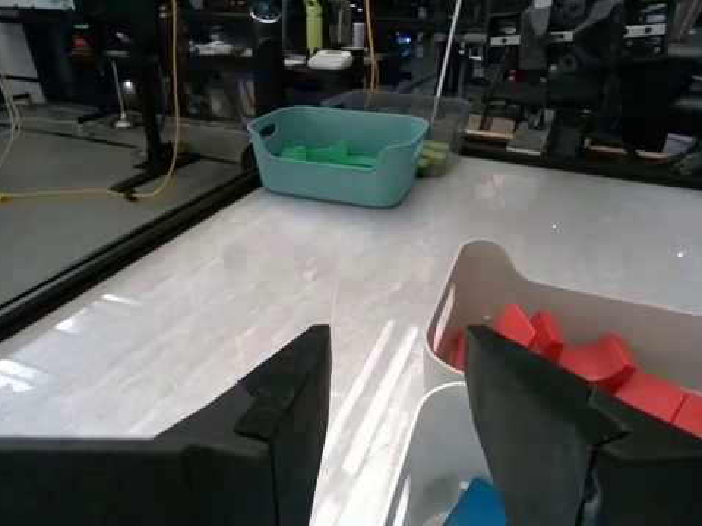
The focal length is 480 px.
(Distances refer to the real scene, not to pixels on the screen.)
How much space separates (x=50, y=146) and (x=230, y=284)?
4.38 metres

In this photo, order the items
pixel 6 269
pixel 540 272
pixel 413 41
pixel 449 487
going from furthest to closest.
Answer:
1. pixel 413 41
2. pixel 6 269
3. pixel 540 272
4. pixel 449 487

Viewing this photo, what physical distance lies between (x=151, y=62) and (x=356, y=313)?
2.65 metres

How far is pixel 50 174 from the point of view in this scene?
340.7cm

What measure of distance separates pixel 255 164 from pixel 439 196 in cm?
25.4

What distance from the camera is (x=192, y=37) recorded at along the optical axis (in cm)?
277.3

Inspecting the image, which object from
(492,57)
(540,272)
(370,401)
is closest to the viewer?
(370,401)

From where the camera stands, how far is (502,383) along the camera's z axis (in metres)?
0.09

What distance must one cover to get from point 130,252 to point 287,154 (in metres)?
0.27

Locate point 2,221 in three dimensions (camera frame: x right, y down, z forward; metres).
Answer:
(-2.052, -0.245, 2.735)

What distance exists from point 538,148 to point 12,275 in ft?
8.00

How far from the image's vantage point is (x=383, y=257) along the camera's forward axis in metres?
0.47

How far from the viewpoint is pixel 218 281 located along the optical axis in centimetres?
42.7

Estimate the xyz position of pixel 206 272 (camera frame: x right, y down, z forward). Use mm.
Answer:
(-134, 9, 439)

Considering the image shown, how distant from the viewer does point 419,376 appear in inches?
12.88

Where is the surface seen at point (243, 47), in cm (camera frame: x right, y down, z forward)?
(-60.8, -121.9, 266.9)

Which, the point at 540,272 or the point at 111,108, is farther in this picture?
the point at 111,108

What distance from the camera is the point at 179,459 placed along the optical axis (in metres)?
0.04

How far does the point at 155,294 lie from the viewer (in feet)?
1.33

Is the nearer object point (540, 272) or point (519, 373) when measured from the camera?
point (519, 373)

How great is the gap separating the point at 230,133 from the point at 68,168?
1.24 m

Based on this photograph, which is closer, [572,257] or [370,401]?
[370,401]

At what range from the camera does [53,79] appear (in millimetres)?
4203
